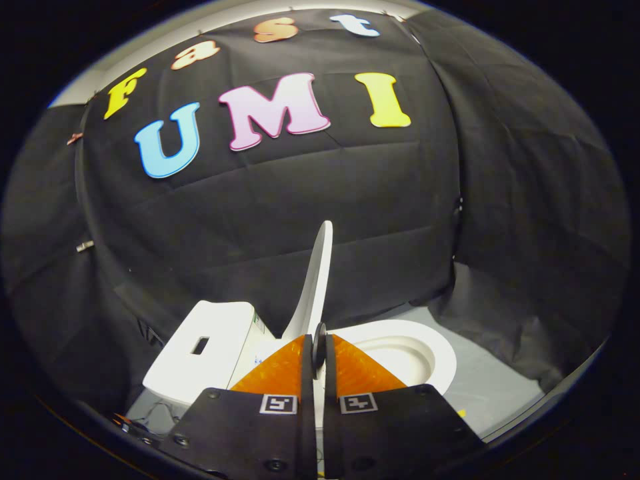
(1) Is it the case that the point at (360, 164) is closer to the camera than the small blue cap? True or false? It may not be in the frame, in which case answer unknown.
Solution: unknown
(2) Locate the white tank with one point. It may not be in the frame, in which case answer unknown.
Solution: (200, 347)
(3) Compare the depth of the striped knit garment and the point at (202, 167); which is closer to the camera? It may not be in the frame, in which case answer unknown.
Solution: unknown
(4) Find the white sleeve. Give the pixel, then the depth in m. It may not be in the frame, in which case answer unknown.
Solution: unknown
